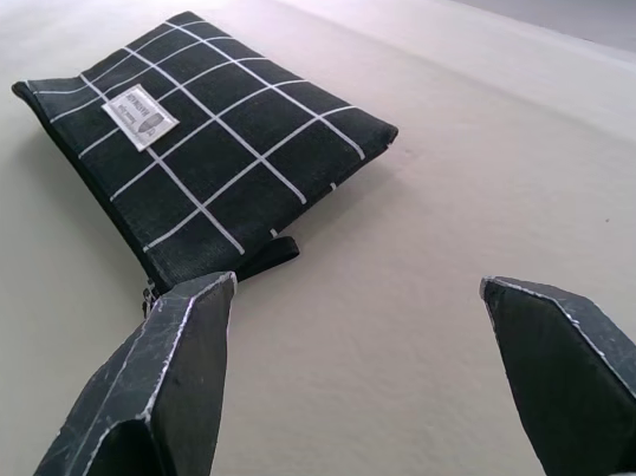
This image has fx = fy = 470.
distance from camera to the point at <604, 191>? Around 18.8 cm
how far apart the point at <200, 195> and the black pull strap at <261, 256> Around 4.0 cm
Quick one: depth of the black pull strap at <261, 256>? Around 20.1 cm
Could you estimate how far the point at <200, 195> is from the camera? Around 20.8 cm
